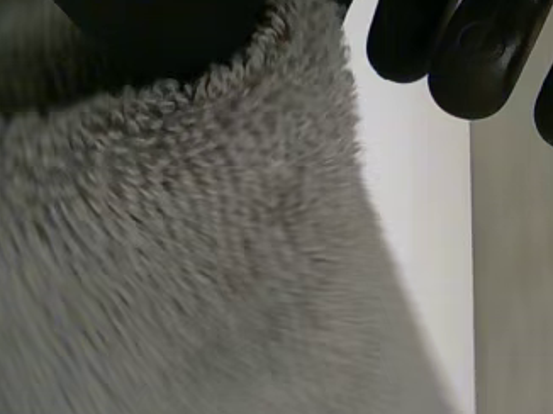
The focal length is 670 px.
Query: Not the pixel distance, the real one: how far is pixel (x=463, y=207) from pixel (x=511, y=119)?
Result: Roughly 4.5 in.
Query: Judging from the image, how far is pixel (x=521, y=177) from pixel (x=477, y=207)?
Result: Roughly 2.2 in.
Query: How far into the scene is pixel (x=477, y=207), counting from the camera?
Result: Roughly 26.8 in.
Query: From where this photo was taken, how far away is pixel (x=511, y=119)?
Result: Roughly 26.9 in.
